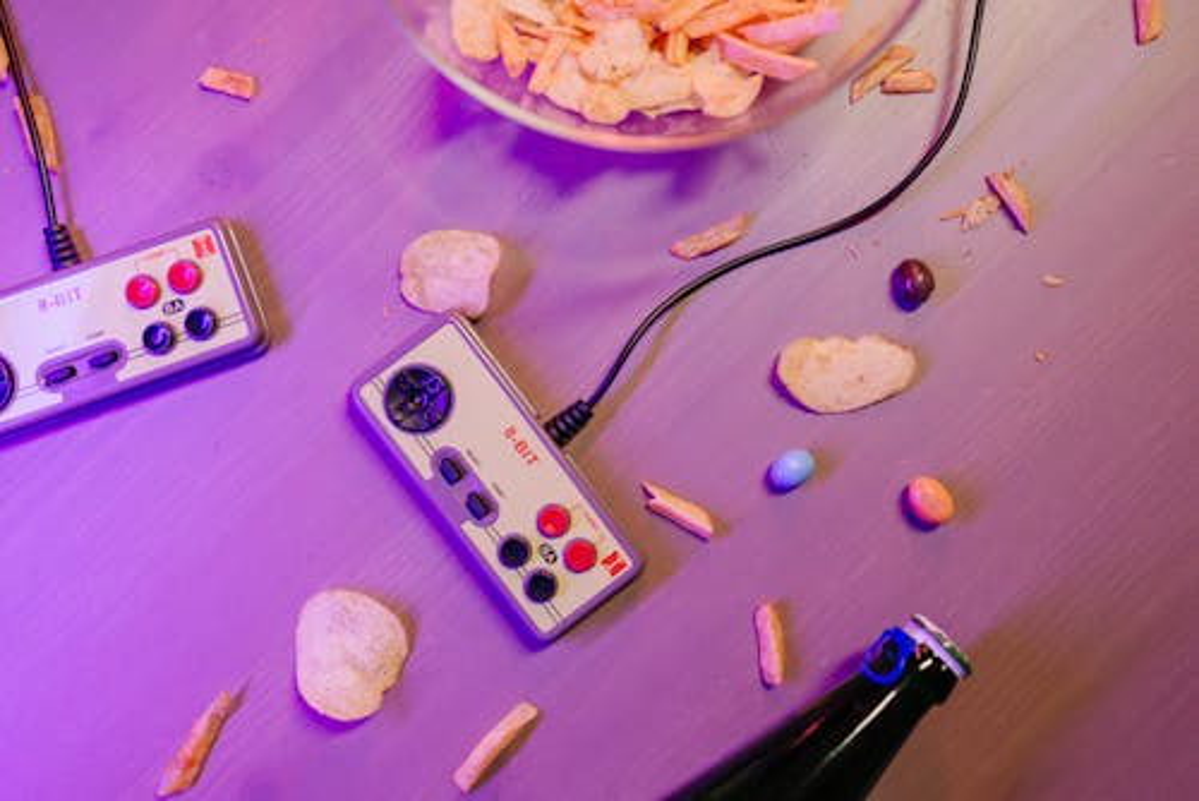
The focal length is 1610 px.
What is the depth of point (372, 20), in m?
0.632
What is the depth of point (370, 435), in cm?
62.1
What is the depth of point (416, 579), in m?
0.621
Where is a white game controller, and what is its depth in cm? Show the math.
Position in the image: (495, 478)
Edge pixels: (399, 351), (593, 607)
Size in the image = √((593 - 399)² + (607 - 351)²) = 321 px
True size ≈ 12.2 cm
Depth = focal length × true size / size in the image = 1610 × 12.2 / 321 = 61.2 cm
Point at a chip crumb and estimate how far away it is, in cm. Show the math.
Position in the image: (495, 744)
Edge pixels: (459, 787), (531, 703)
Size in the image = √((531 - 459)² + (787 - 703)²) = 111 px
True size ≈ 4.2 cm
Depth = focal length × true size / size in the image = 1610 × 4.2 / 111 = 60.9 cm
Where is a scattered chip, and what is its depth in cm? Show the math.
Position in the image: (348, 653)
Edge pixels: (344, 720), (351, 591)
Size in the image = √((351 - 344)² + (720 - 591)²) = 129 px
True size ≈ 5.0 cm
Depth = focal length × true size / size in the image = 1610 × 5.0 / 129 = 62.4 cm
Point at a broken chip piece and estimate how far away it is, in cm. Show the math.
Position in the image: (845, 370)
Edge pixels: (778, 375), (914, 368)
Size in the image = √((914 - 778)² + (375 - 368)²) = 136 px
True size ≈ 5.3 cm
Depth = focal length × true size / size in the image = 1610 × 5.3 / 136 = 62.7 cm
